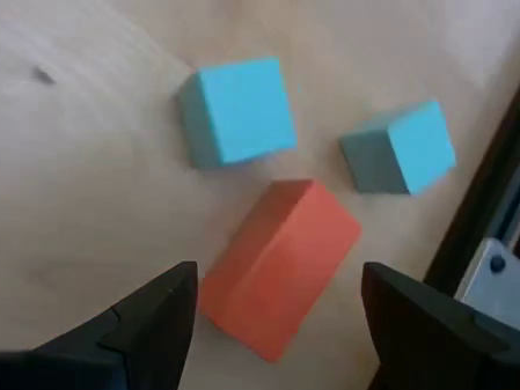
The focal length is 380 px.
What's the depth to the orange block at (266, 279) (centimeters)? Just the number.
12.5
What's the depth to the light blue cube at (237, 119) (centimeters)? Just the number.
11.6
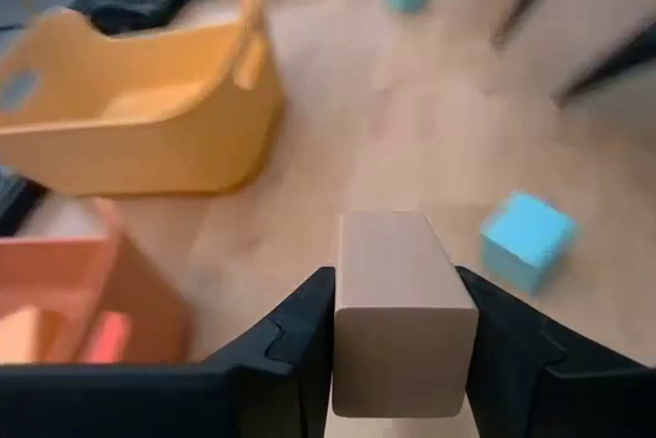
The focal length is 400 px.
What's the depth to the tan block at (406, 310) (centimeters)? Just the number.
7.8
What's the depth to the light blue block at (530, 232) (centimeters)? Just the number.
17.1
